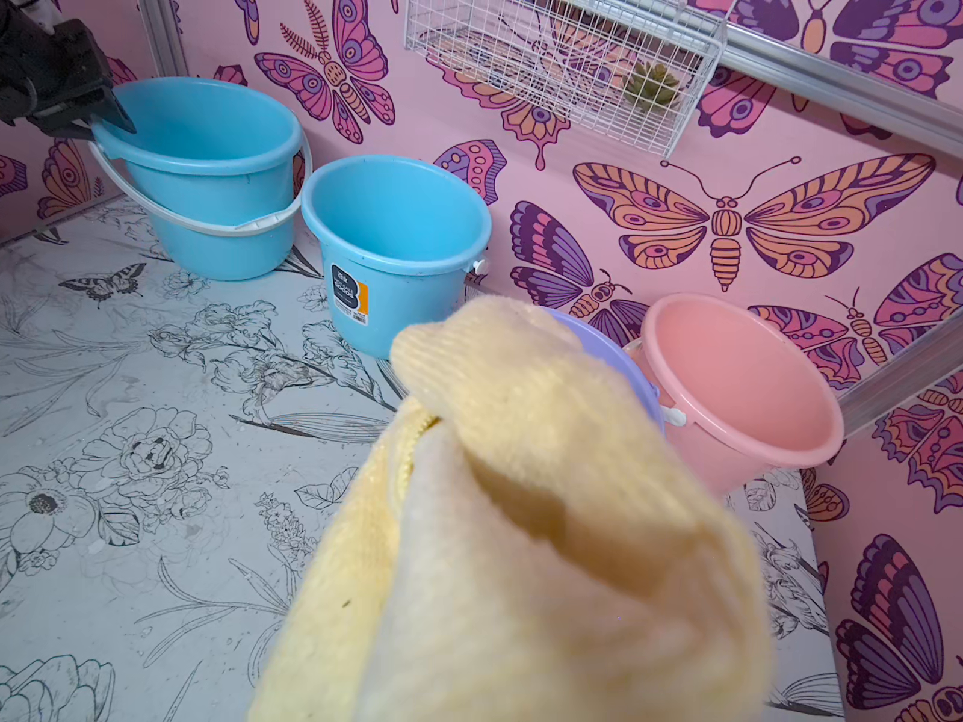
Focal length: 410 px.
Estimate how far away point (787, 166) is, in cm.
46.8
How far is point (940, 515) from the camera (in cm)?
45.1
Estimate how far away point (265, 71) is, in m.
0.65
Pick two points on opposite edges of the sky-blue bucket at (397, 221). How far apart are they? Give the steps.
True size: about 19.8 cm
Edges: (323, 269), (490, 222)
Size in pixels = sqrt((490 - 323)^2 + (269 - 222)^2) = 173 px
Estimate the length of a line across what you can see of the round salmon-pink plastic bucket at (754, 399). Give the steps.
True size: about 20.6 cm
Edges: (698, 294), (772, 467)
Size in pixels = sqrt((772 - 698)^2 + (467 - 294)^2) = 188 px
